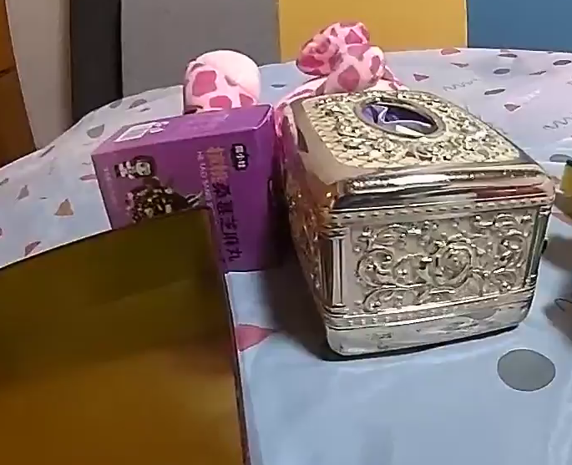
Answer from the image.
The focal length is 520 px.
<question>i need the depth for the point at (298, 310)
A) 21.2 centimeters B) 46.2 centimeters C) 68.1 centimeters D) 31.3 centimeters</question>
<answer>D)</answer>
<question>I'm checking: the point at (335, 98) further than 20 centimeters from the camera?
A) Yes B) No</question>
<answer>A)</answer>
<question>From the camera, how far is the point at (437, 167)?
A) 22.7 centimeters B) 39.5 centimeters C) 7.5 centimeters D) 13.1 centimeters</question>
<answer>A)</answer>
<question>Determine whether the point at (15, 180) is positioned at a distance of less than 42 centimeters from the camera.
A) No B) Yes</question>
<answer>A)</answer>
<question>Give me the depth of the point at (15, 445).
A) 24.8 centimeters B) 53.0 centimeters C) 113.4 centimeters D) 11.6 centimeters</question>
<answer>A)</answer>
